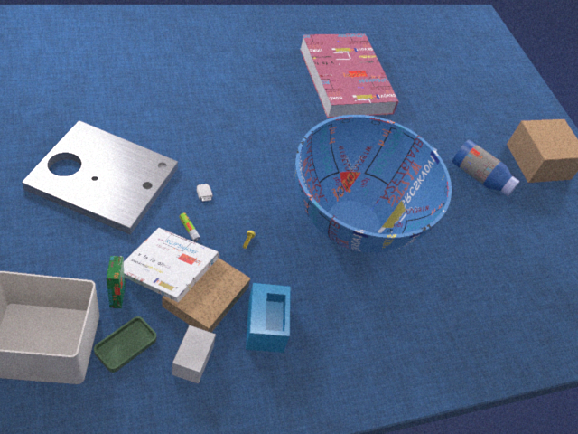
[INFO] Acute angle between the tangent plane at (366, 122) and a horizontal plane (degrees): 84
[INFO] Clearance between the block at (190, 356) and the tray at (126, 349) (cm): 3
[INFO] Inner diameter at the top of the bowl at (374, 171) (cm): 20
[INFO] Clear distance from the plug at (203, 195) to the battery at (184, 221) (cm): 3
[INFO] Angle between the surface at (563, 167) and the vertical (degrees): 0
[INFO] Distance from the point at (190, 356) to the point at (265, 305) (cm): 11
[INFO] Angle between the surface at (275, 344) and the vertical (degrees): 0
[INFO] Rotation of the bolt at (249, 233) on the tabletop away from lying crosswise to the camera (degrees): 70
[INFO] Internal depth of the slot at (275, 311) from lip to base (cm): 2
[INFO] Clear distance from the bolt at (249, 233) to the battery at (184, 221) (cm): 6
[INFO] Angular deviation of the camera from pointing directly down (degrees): 38
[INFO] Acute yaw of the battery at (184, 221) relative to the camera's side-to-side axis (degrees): 59
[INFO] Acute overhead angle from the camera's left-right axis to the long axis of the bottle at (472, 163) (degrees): 42
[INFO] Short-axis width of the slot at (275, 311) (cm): 2
